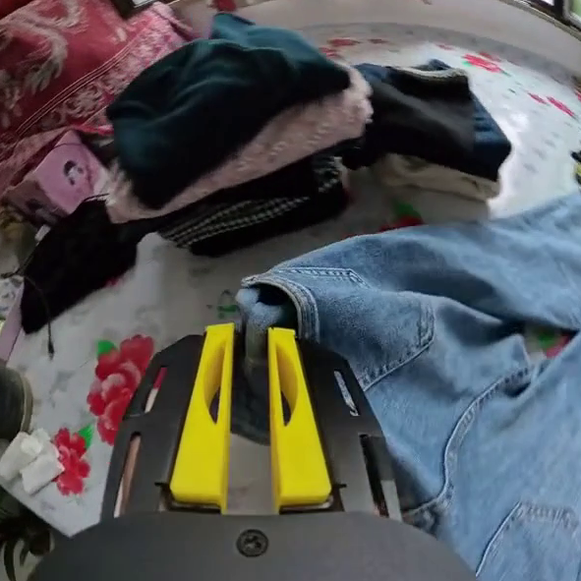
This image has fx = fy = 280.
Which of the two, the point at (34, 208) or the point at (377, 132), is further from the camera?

the point at (34, 208)

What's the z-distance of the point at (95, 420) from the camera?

367mm or so.

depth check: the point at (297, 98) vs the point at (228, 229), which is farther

The point at (228, 229) is the farther one.

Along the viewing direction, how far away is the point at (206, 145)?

Depth: 264mm.

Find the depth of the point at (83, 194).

It's roughly 634mm from the lens.

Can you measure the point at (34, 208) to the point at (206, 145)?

About 716mm, straight-line.

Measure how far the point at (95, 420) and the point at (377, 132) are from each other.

The distance is about 647mm.

